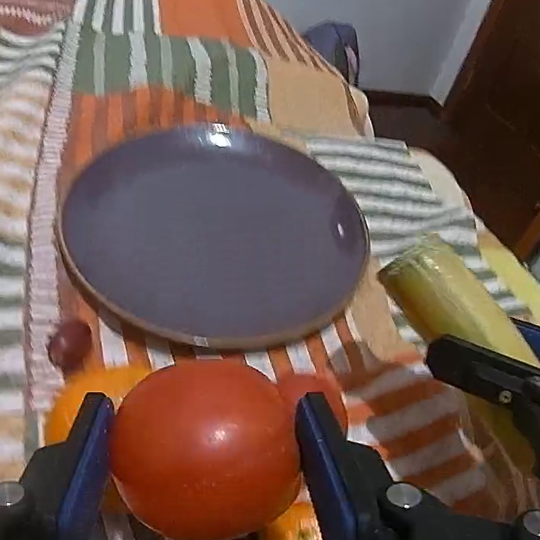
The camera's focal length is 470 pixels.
1. Would turning the camera left swing it toward or away from the plum?
[a] away from
[b] toward
b
2. Suppose a robot must pull the plum, not push it, so it ends up further off-centre in the image. Which side of the plum should the gripper hold, left or right?
[a] left
[b] right
a
